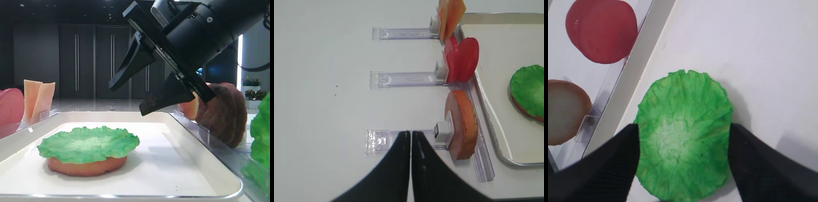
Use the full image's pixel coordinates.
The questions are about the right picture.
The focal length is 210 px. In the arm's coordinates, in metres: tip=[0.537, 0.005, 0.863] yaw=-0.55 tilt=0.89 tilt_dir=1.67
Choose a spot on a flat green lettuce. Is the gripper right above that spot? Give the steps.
Flat green lettuce: at (685, 139)
Where the gripper would land: (723, 141)
Offset right in the image: about -0.037 m
Offset up in the image: about 0.003 m
Image right, in the arm's axes = (cos(yaw), sin(yaw)) = (cos(-0.55), sin(-0.55)) = (0.853, -0.523)
Image up, in the arm's axes = (-sin(yaw), cos(yaw)) = (0.523, 0.853)
Move = offset right * image right + offset up * image up = -0.037 * (0.853, -0.523) + 0.003 * (0.523, 0.853) = (-0.030, 0.022) m
Goal = tip + move = (0.537, 0.005) + (-0.030, 0.022) = (0.507, 0.027) m
Distance to move = sqrt((-0.030)^2 + 0.022^2) = 0.037 m
Lined up (within 0.02 m)? 0.037 >= 0.02, so no
